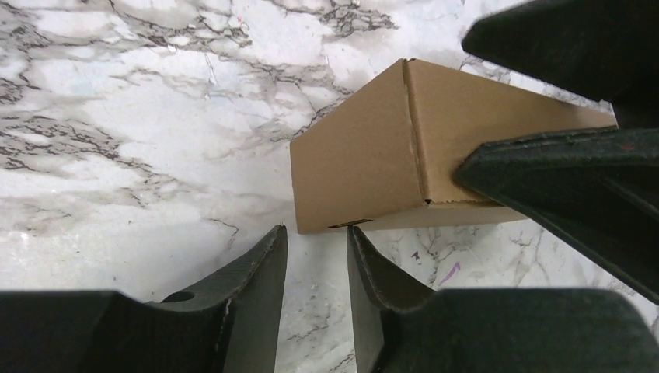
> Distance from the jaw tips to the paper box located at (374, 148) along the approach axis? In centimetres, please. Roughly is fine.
Approximately 1 cm
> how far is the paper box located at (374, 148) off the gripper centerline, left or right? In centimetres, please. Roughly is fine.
Right 2 cm
